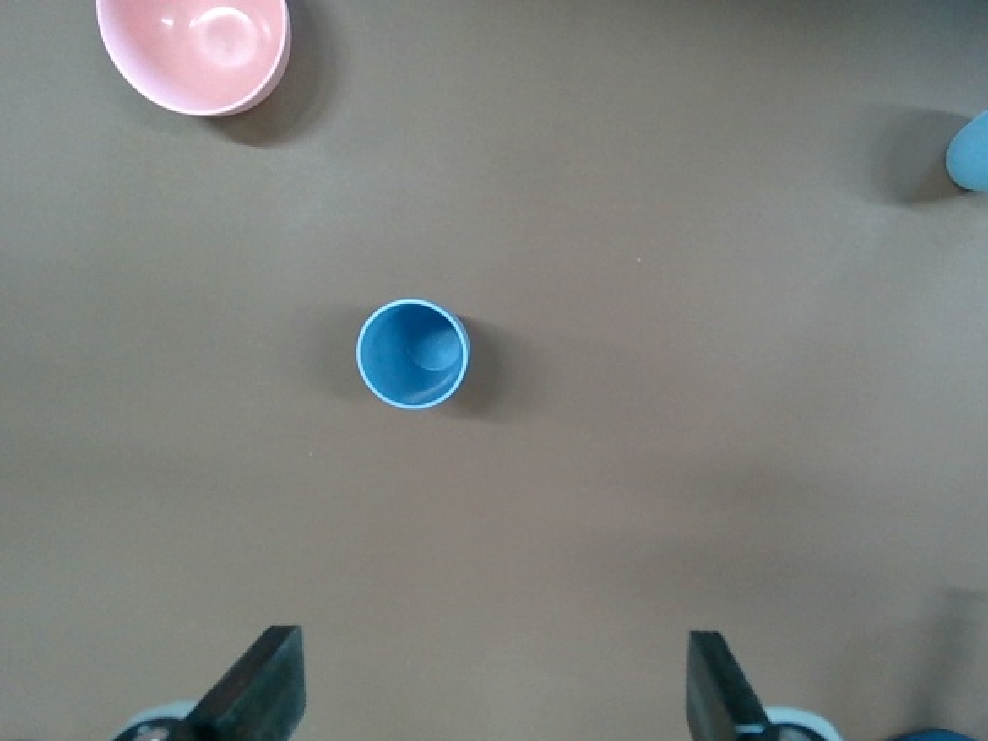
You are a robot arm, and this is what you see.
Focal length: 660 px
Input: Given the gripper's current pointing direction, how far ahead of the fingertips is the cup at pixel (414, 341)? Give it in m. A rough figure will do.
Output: approximately 0.42 m
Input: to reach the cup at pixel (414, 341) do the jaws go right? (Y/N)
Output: N
